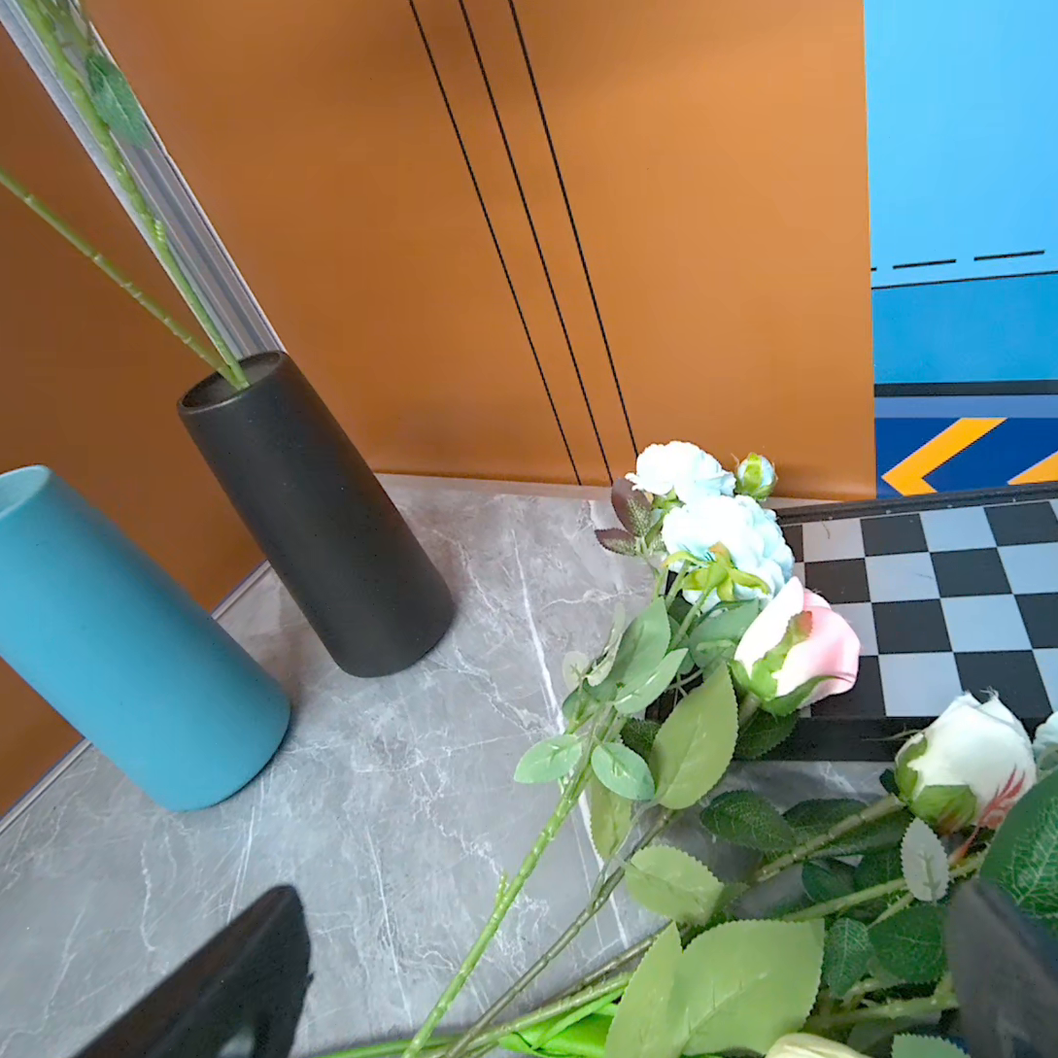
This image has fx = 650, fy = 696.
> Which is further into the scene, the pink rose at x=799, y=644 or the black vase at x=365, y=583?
black vase
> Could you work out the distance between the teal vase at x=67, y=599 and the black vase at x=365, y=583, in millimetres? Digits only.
153
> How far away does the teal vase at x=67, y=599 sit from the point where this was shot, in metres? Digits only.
0.348
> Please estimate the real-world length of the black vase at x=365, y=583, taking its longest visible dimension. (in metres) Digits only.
0.203
